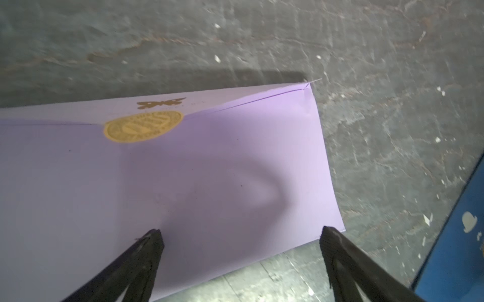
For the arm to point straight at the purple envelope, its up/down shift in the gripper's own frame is 2.6 cm up.
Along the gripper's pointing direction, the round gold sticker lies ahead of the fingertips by 3.2 cm.
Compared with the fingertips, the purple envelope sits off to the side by 2.0 cm to the left.
